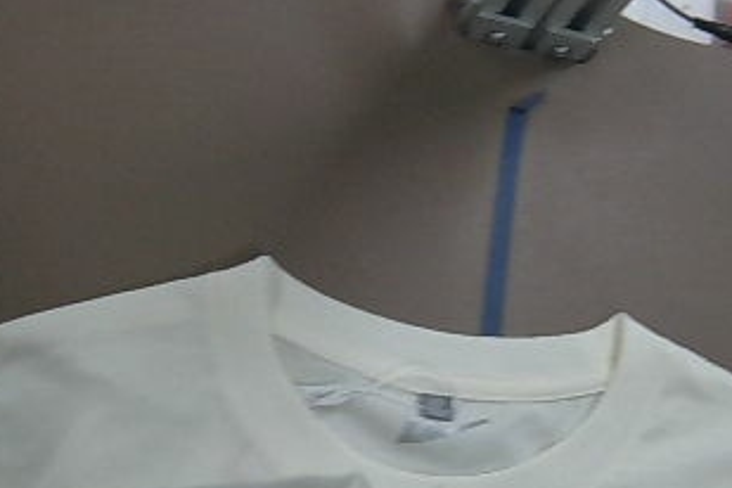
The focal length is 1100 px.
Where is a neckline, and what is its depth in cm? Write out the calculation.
Position in the image: (261, 304)
Edges: (222, 377), (624, 442)
Size in pixels = √((624 - 222)² + (442 - 377)²) = 407 px
Physical size ≈ 16.8 cm
Distance from the camera = focal length × physical size / size in pixels = 1100 × 16.8 / 407 = 45.4 cm
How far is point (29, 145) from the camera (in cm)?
44.9
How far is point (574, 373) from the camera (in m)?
0.469
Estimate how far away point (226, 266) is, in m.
0.456
